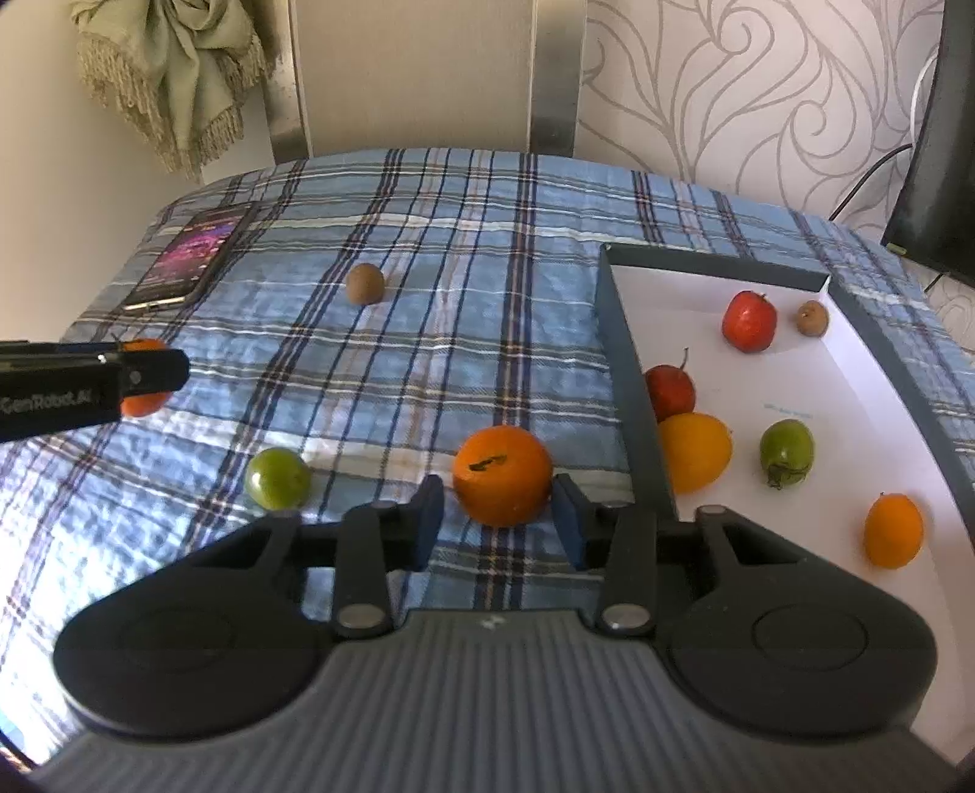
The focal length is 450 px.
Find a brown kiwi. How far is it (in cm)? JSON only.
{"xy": [366, 284], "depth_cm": 25.8}
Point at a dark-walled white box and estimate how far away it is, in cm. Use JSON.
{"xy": [628, 366], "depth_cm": 18.4}
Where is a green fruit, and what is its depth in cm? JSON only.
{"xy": [278, 477], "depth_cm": 16.1}
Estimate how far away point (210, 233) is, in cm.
33.2
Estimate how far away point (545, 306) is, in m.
0.265
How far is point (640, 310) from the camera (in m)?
0.256
